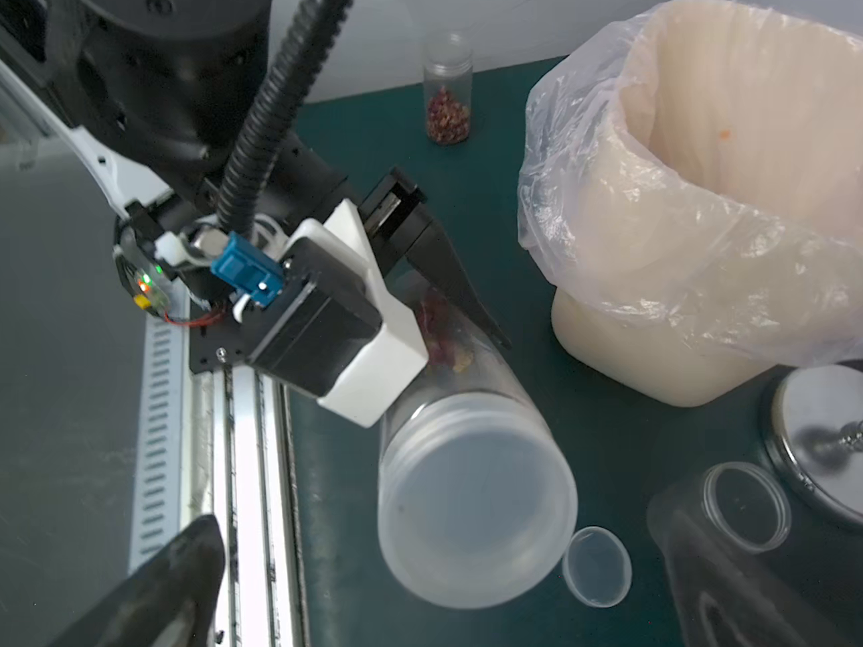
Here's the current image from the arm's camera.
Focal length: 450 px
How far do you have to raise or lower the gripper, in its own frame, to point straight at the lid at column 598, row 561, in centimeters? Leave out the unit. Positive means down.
28.6

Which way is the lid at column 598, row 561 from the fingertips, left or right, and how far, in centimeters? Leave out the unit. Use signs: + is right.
13.2

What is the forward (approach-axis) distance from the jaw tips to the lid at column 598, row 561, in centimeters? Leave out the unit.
18.8

